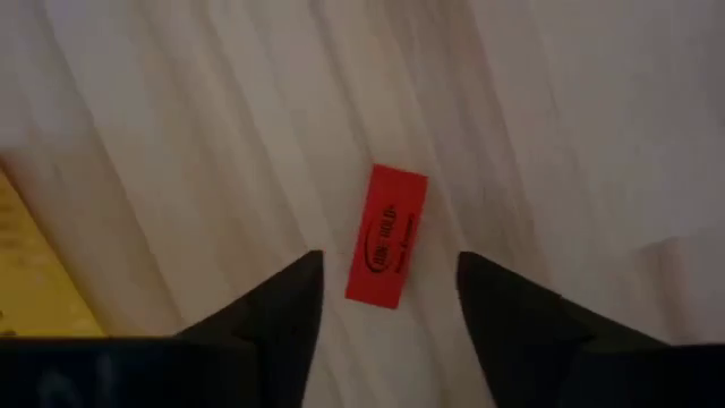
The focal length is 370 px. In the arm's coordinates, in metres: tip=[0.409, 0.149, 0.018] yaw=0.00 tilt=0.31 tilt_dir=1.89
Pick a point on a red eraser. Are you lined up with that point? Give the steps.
Red eraser: pixel (386, 236)
Going straight down, the gripper lands at: (399, 258)
Offset right in the picture ~ -0.004 m
Offset up in the picture ~ 0.008 m
Picture right, in the arm's axes = (cos(yaw), sin(yaw)) = (cos(0.00), sin(0.00)) = (1.000, 0.000)
Picture up, in the arm's axes = (-sin(yaw), cos(yaw)) = (0.000, 1.000)
Move = offset right * picture right + offset up * picture up = -0.004 * (1.000, 0.000) + 0.008 * (0.000, 1.000) = (-0.004, 0.008) m
New position = tip + move = (0.409, 0.149) + (-0.004, 0.008) = (0.405, 0.157) m
Length of the move = sqrt((-0.004)**2 + 0.008**2) = 0.009 m
Lined up (within 0.02 m)? 0.009 < 0.02, so yes
